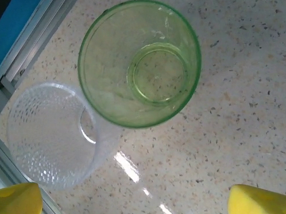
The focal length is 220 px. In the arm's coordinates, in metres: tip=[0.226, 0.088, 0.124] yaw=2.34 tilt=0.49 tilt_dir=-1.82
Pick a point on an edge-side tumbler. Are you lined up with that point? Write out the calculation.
Edge-side tumbler: pixel (50, 134)
Spot straight below the gripper: (168, 144)
Gap right in the picture ~ -0.096 m
Gap up in the picture ~ 0.010 m
Picture right, in the arm's axes = (cos(yaw), sin(yaw)) = (cos(2.34), sin(2.34)) = (-0.696, 0.718)
Picture up, in the arm's axes = (-sin(yaw), cos(yaw)) = (-0.718, -0.696)
Move = gap right * picture right + gap up * picture up = -0.096 * (-0.696, 0.718) + 0.010 * (-0.718, -0.696) = (0.060, -0.076) m
New position = tip + move = (0.226, 0.088) + (0.060, -0.076) = (0.286, 0.012) m
Distance to move = sqrt(0.060**2 + (-0.076)**2) = 0.097 m
Lined up (within 0.02 m)? 0.097 >= 0.02, so no
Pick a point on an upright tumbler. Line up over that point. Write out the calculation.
Upright tumbler: pixel (139, 63)
Spot straight below the gripper: (168, 144)
Gap right in the picture ~ -0.027 m
Gap up in the picture ~ 0.075 m
Picture right, in the arm's axes = (cos(yaw), sin(yaw)) = (cos(2.34), sin(2.34)) = (-0.696, 0.718)
Picture up, in the arm's axes = (-sin(yaw), cos(yaw)) = (-0.718, -0.696)
Move = gap right * picture right + gap up * picture up = -0.027 * (-0.696, 0.718) + 0.075 * (-0.718, -0.696) = (-0.035, -0.072) m
New position = tip + move = (0.226, 0.088) + (-0.035, -0.072) = (0.191, 0.016) m
Distance to move = sqrt((-0.035)**2 + (-0.072)**2) = 0.080 m
Already lined up (within 0.02 m)? 0.080 >= 0.02, so no
